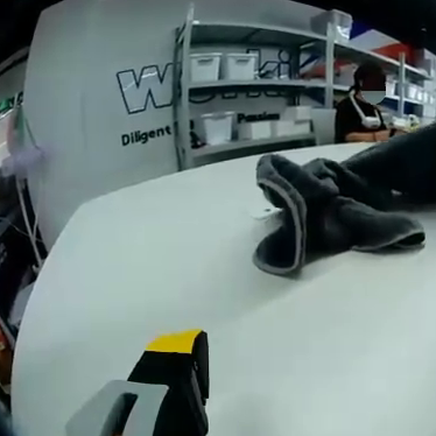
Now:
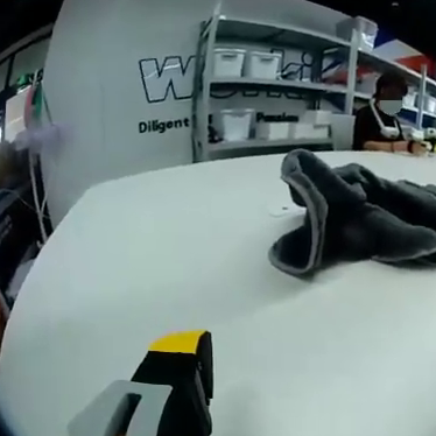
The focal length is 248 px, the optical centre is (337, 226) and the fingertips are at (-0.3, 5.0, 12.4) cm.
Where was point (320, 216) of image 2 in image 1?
[301, 215]
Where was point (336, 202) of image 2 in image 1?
[311, 199]
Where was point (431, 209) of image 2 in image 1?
[404, 194]
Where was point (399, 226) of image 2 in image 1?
[373, 215]
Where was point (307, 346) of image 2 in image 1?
[297, 342]
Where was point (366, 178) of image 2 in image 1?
[334, 172]
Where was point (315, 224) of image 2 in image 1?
[298, 223]
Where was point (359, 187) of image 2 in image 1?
[330, 181]
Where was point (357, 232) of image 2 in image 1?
[335, 226]
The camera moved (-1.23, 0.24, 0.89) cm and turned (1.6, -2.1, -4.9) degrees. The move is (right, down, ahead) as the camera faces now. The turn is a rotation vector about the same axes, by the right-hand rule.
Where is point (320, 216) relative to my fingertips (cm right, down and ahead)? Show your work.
Match in image 1: (301, 215)
Lens distortion: small
Corrected for the turn = (301, 215) rotated by (-1.6, 2.1, 4.9) degrees = (311, 219)
Shift in x = 311 - 320 = -9 px, too small to triangulate
Depth by eye ≈ 22.3 cm
Right of the camera = (x - centre x) · depth / focal length = (320 - 337) · 22.3 / 248 = -1.5 cm
Down from the camera = (y - centre y) · depth / focal length = (216 - 226) · 22.3 / 248 = -0.9 cm
Offset = (right, down, depth) - fingertips = (-1.5, -0.9, 22.3) - (-0.3, 5.0, 12.4) = (-1.2, -5.9, 9.9) cm
If I closed now, would that point be between the fingertips? no
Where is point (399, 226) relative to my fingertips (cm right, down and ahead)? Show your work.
Match in image 1: (373, 215)
Lens distortion: too large to triangulate
Depth by eye ≈ 28.6 cm
Right of the camera = (x - centre x) · depth / focal length = (399 - 337) · 28.6 / 248 = 7.2 cm
Down from the camera = (y - centre y) · depth / focal length = (226 - 226) · 28.6 / 248 = 0.0 cm
Offset = (right, down, depth) - fingertips = (7.2, 0.0, 28.6) - (-0.3, 5.0, 12.4) = (7.5, -5.0, 16.2) cm
If I closed now, would that point be between the fingertips? no
